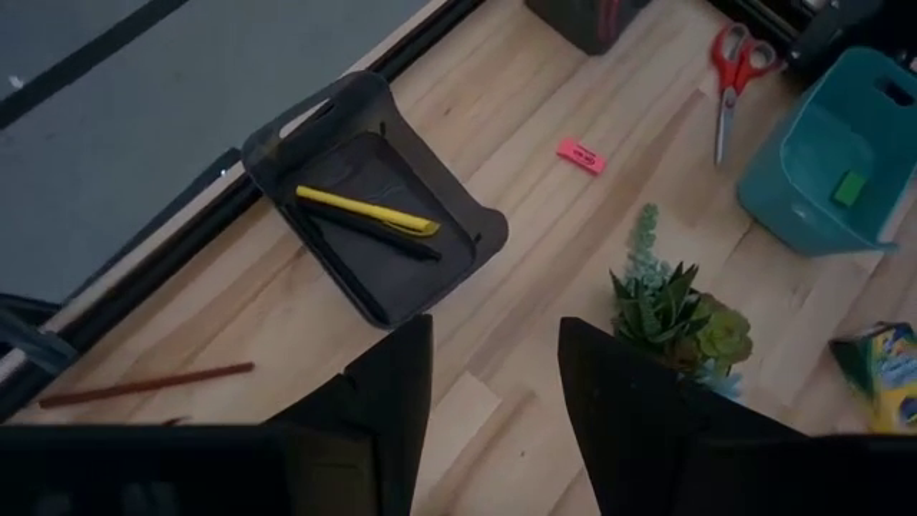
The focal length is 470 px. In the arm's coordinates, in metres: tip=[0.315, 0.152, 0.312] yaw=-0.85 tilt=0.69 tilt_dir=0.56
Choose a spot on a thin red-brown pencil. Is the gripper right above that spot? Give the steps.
Thin red-brown pencil: at (59, 400)
Where the gripper would land: (427, 399)
Error right in the image ≈ -0.299 m
Error up in the image ≈ -0.004 m
Image right, in the arm's axes = (cos(yaw), sin(yaw)) = (cos(-0.85), sin(-0.85)) = (0.660, -0.751)
Image up, in the arm's axes = (-sin(yaw), cos(yaw)) = (0.751, 0.660)
Move = error right × image right + error up × image up = -0.299 × (0.660, -0.751) + (-0.004) × (0.751, 0.660) = (-0.200, 0.222) m
Goal = tip + move = (0.315, 0.152) + (-0.200, 0.222) = (0.115, 0.374) m
Distance to move = √((-0.200)² + 0.222²) = 0.299 m
Lined up (within 0.02 m)? 0.299 ≥ 0.02, so no
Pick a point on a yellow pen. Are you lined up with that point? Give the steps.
Yellow pen: at (411, 224)
Where the gripper would land: (427, 399)
Error right in the image ≈ -0.019 m
Error up in the image ≈ 0.155 m
Image right, in the arm's axes = (cos(yaw), sin(yaw)) = (cos(-0.85), sin(-0.85)) = (0.660, -0.751)
Image up, in the arm's axes = (-sin(yaw), cos(yaw)) = (0.751, 0.660)
Move = error right × image right + error up × image up = -0.019 × (0.660, -0.751) + 0.155 × (0.751, 0.660) = (0.104, 0.117) m
Goal = tip + move = (0.315, 0.152) + (0.104, 0.117) = (0.419, 0.269) m
Distance to move = √(0.104² + 0.117²) = 0.157 m
Lined up (within 0.02 m)? 0.157 ≥ 0.02, so no
